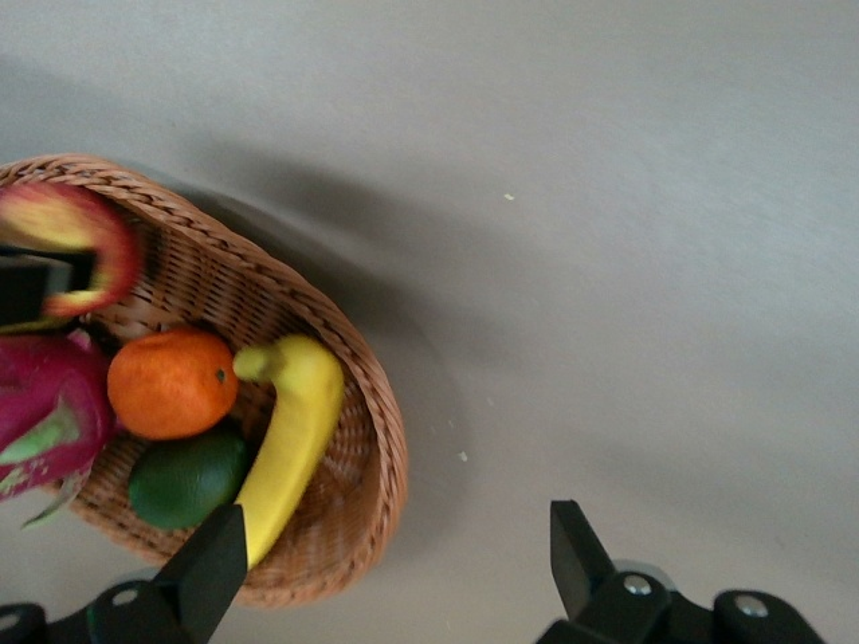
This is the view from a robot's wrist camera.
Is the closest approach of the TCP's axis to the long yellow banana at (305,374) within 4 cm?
nope

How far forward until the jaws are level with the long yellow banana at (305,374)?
12.0 cm

